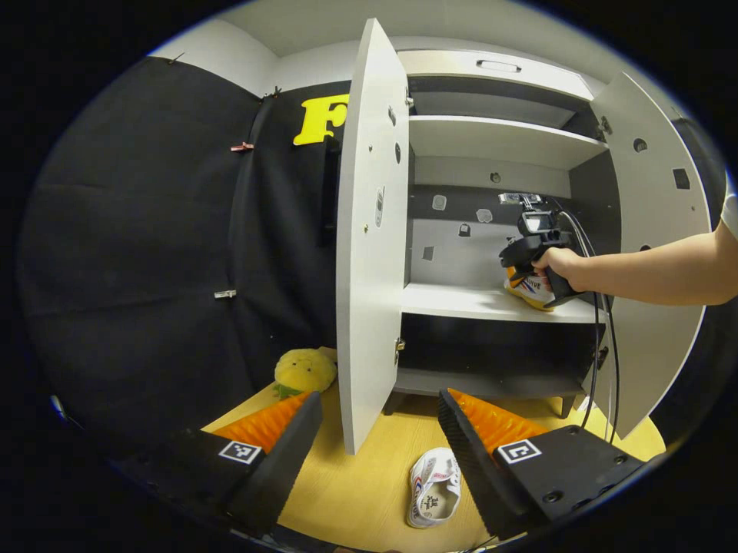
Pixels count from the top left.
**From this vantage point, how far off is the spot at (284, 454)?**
3.0 inches

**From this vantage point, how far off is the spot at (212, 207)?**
31.3 inches

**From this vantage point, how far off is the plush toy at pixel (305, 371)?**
23.2 inches

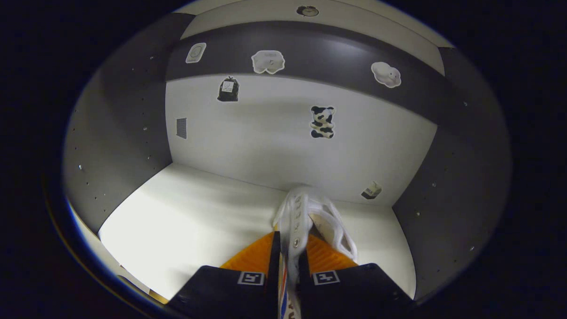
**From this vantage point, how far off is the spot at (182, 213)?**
6.6 inches

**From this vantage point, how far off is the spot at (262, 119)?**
7.9 inches

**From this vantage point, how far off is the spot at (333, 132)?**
7.6 inches

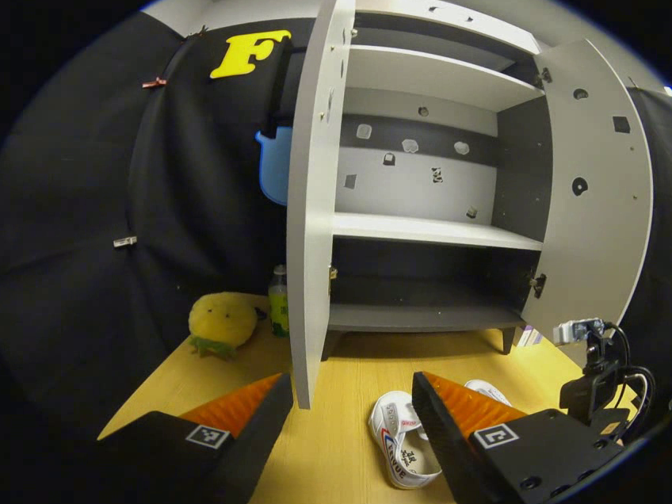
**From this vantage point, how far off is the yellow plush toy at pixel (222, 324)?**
20.3 inches

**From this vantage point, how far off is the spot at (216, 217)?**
30.6 inches

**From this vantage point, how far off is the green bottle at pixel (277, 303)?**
23.4 inches

